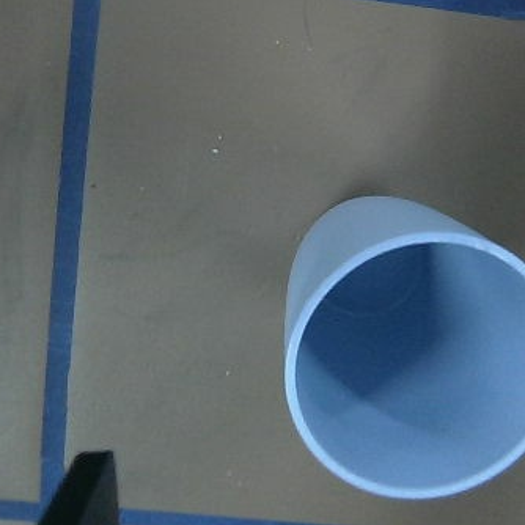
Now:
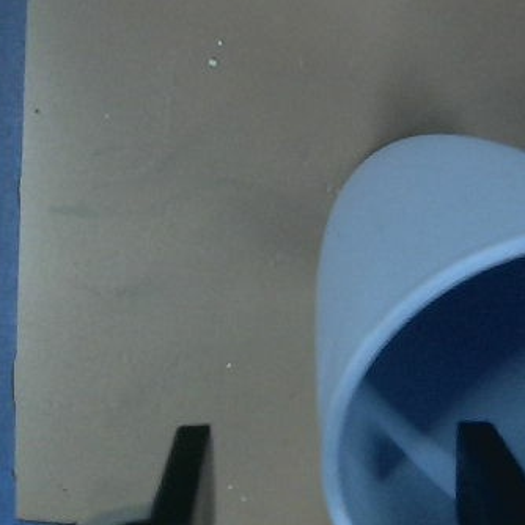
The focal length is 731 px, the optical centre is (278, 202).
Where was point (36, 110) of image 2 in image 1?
[93, 185]
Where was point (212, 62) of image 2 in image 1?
[215, 150]
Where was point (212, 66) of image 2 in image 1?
[215, 153]
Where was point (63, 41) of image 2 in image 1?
[113, 138]
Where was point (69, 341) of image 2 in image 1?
[110, 356]
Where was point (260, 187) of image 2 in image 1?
[249, 237]
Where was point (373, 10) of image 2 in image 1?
[323, 113]
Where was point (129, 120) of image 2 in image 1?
[157, 191]
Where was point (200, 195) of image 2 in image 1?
[206, 244]
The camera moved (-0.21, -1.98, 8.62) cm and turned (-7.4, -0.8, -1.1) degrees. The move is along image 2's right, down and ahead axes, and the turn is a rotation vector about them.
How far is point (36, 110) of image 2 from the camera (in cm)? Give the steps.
In image 1: (93, 185)
Lens distortion: small
With the camera's turn undone = (93, 185) rotated by (7.4, 0.8, 1.1) degrees = (103, 86)
Parallax in x = 103 - 36 = 67 px
Pixels from centre = 103 - 278 = -175 px
Depth = (focal length · move right - pixels from centre · move ahead) / parallax = (731 · (-0.21) - (-175) · 8.62) / 67 = (-153.51 - (-1508.5)) / 67 = 1354.99 / 67 = 20.2 cm
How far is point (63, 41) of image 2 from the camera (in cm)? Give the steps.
In image 1: (113, 138)
Lens distortion: small
With the camera's turn undone = (113, 138) rotated by (7.4, 0.8, 1.1) degrees = (123, 38)
Parallax in x = 123 - 63 = 60 px
Pixels from centre = 123 - 278 = -155 px
Depth = (focal length · move right - pixels from centre · move ahead) / parallax = (731 · (-0.21) - (-155) · 8.62) / 60 = (-153.51 - (-1336.1)) / 60 = 1182.59 / 60 = 19.7 cm
